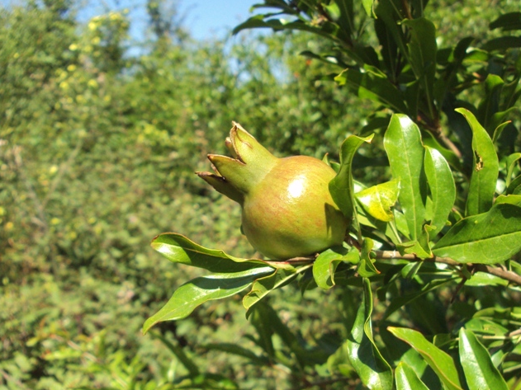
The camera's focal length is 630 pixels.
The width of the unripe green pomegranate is 0.039 metres.
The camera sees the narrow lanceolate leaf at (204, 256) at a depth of 0.239 metres.
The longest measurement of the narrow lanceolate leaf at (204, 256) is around 0.054 metres.
